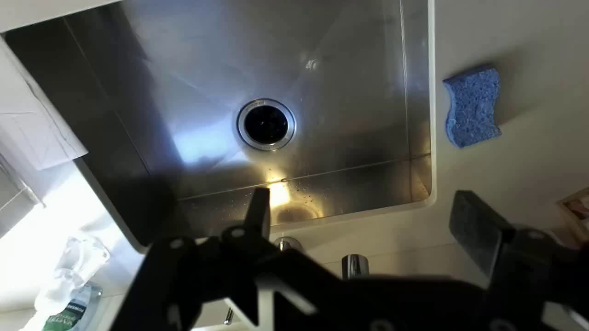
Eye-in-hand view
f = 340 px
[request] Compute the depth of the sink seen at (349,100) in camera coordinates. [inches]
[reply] About 26.3 in from the camera.
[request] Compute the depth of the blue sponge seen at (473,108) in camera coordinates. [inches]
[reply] About 18.7 in from the camera.
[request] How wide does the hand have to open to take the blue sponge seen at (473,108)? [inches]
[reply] It measures about 2.4 in.
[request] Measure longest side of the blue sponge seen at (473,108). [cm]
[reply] 11.1 cm end to end.
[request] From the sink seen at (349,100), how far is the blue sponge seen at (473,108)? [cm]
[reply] The distance is about 24.6 cm.
